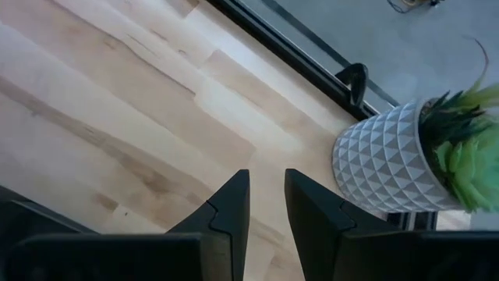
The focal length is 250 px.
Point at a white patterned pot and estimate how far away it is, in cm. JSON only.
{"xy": [387, 180], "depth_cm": 28.4}
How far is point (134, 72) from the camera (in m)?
0.284
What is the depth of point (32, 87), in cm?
24.1
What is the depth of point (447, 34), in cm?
243.8
